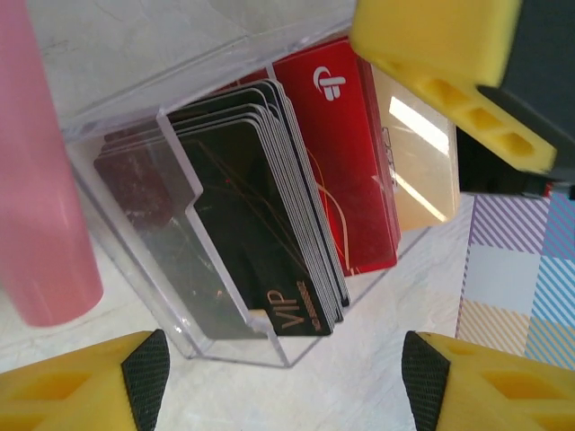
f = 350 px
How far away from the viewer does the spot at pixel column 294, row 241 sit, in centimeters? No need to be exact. The spot at pixel column 294, row 241 has a depth from the camera of 10 centimeters.
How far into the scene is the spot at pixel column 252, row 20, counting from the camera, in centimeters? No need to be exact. The camera sees the spot at pixel column 252, row 20 at a depth of 15 centimeters.
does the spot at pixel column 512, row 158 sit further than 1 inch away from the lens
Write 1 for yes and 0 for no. 1
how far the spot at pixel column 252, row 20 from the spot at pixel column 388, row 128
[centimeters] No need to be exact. A straight line from the spot at pixel column 252, row 20 to the spot at pixel column 388, row 128 would be 8 centimeters long.
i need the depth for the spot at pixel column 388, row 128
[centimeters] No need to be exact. The spot at pixel column 388, row 128 appears at a camera distance of 13 centimeters.
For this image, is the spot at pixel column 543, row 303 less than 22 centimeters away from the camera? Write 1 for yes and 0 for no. 0
